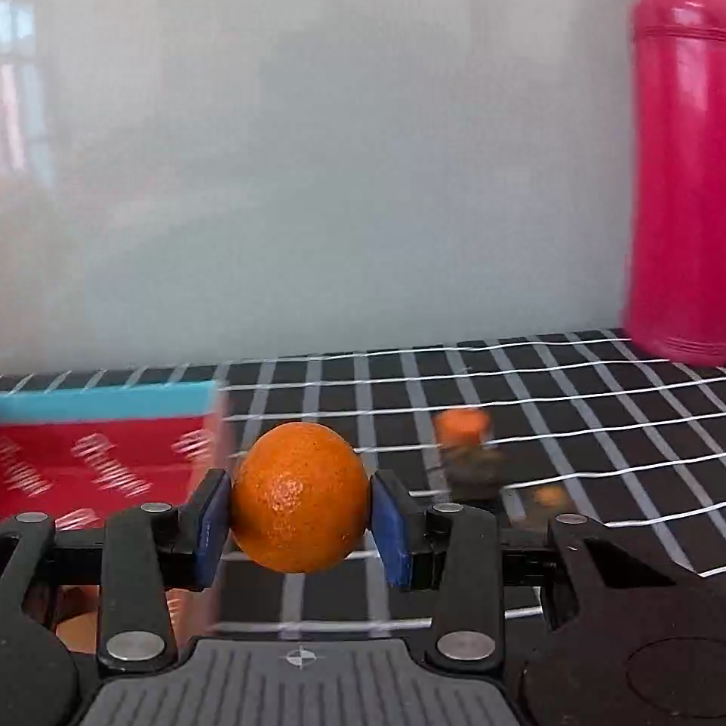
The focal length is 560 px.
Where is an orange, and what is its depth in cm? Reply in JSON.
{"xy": [300, 496], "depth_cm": 12.8}
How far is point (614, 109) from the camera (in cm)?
43.6
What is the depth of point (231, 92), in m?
0.453
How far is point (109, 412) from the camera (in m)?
0.336
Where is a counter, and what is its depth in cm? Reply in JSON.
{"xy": [641, 430], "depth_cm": 33.2}
